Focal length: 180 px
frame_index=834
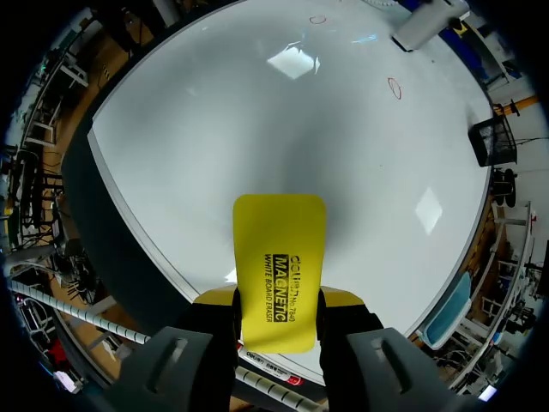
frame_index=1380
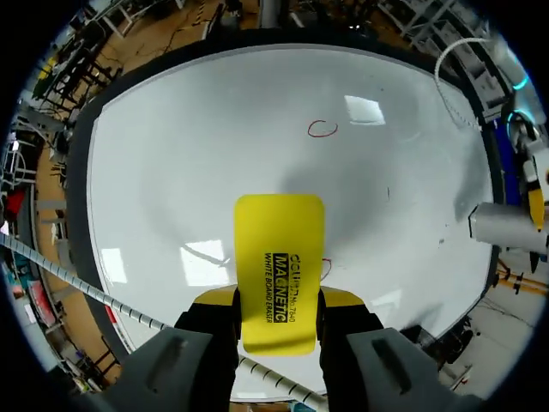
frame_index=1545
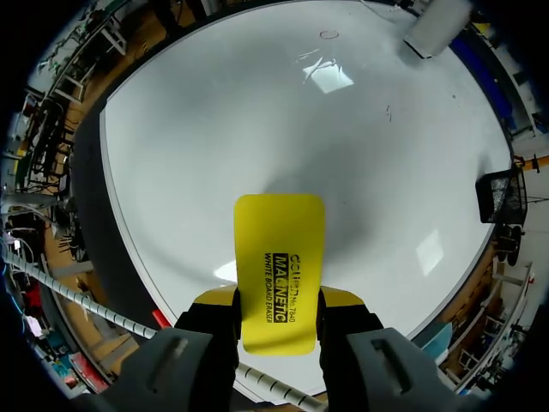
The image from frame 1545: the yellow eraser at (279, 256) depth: 3.5 inches
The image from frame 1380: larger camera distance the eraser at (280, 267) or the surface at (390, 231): The surface at (390, 231)
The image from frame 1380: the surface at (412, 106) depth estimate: 7.7 inches
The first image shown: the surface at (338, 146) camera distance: 6.2 inches
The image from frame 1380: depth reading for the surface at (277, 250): 3.5 inches
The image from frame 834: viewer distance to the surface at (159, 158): 6.0 inches
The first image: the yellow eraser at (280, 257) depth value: 3.4 inches
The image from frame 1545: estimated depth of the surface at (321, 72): 6.4 inches
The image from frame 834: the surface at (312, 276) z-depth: 3.5 inches
